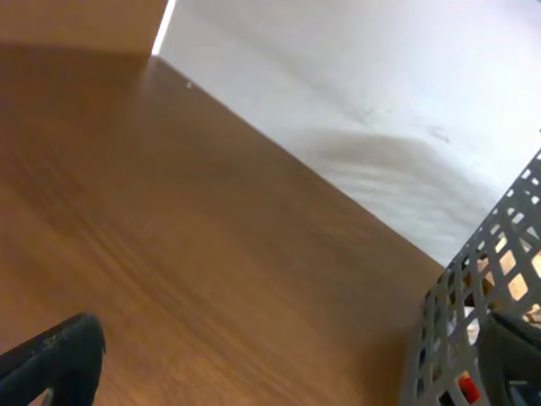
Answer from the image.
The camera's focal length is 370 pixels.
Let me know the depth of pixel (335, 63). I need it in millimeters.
576 millimeters

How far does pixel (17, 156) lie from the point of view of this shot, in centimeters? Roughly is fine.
35 centimeters

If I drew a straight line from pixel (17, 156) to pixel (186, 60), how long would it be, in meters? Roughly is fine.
0.41 meters

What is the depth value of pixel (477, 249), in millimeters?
332 millimeters

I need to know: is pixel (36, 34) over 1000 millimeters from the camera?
No

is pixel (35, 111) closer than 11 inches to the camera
No

